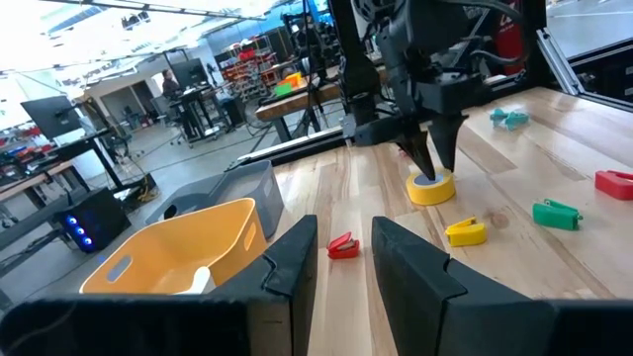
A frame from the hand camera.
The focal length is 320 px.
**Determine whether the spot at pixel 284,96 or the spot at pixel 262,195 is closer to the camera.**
the spot at pixel 262,195

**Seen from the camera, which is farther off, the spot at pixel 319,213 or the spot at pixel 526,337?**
the spot at pixel 319,213

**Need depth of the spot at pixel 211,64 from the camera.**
486.3 centimeters

